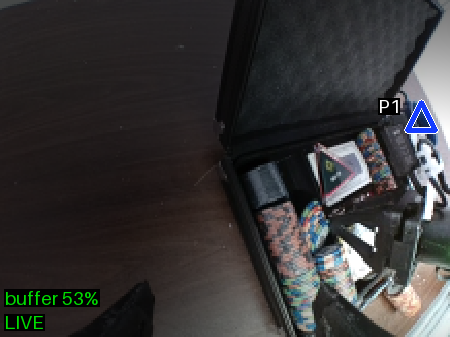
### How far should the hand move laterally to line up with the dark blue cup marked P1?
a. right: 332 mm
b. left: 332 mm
a

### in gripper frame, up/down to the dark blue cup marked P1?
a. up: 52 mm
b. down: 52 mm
a

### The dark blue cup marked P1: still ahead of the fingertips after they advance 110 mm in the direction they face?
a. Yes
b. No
a

